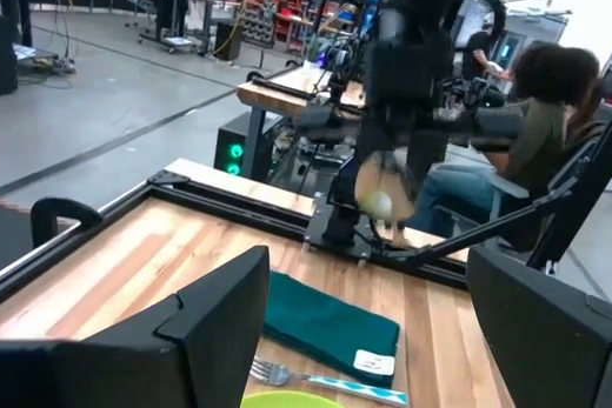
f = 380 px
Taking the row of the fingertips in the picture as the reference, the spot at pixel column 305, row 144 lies above it.
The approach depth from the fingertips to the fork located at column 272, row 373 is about 262 millimeters.
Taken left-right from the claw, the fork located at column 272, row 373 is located 94 millimeters left.
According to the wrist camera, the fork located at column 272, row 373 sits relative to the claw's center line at 298 millimeters down.
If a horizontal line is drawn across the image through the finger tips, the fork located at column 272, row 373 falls below it.
